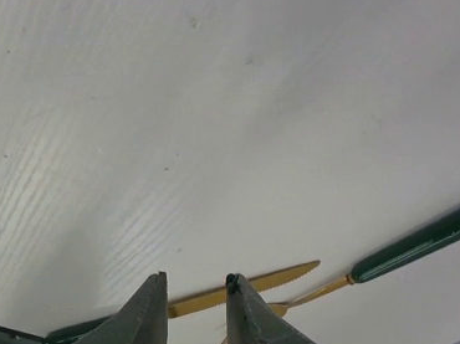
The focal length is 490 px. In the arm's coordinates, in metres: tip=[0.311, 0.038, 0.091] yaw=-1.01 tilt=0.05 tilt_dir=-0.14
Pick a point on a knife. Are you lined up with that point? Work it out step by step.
Knife: pixel (279, 276)
Spot straight below the gripper: (190, 122)
Gap right in the picture: about 0.051 m
Gap up in the picture: about -0.111 m
Picture right, in the arm's axes = (cos(yaw), sin(yaw)) = (cos(-1.01), sin(-1.01)) = (0.532, -0.847)
Picture up, in the arm's axes = (-sin(yaw), cos(yaw)) = (0.847, 0.532)
Move = gap right * picture right + gap up * picture up = 0.051 * (0.532, -0.847) + (-0.111) * (0.847, 0.532) = (-0.067, -0.102) m
Target = tip + move = (0.311, 0.038) + (-0.067, -0.102) = (0.244, -0.064) m
Length of the move = sqrt((-0.067)^2 + (-0.102)^2) = 0.122 m
Lined up (within 0.02 m)? 0.122 >= 0.02, so no
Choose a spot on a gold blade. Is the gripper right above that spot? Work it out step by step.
Gold blade: pixel (209, 298)
Spot straight below the gripper: (190, 122)
Gap right in the picture: about 0.011 m
Gap up in the picture: about -0.133 m
Picture right, in the arm's axes = (cos(yaw), sin(yaw)) = (cos(-1.01), sin(-1.01)) = (0.532, -0.847)
Picture up, in the arm's axes = (-sin(yaw), cos(yaw)) = (0.847, 0.532)
Move = gap right * picture right + gap up * picture up = 0.011 * (0.532, -0.847) + (-0.133) * (0.847, 0.532) = (-0.107, -0.080) m
Target = tip + move = (0.311, 0.038) + (-0.107, -0.080) = (0.204, -0.042) m
Length of the move = sqrt((-0.107)^2 + (-0.080)^2) = 0.134 m
Lined up (within 0.02 m)? 0.134 >= 0.02, so no
